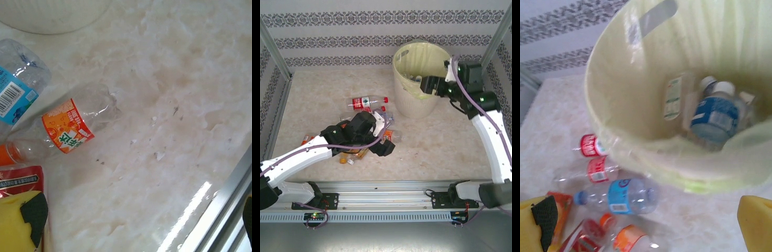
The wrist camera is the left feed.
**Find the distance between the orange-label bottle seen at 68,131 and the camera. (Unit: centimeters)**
23.1

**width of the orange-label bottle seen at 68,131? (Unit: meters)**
0.040

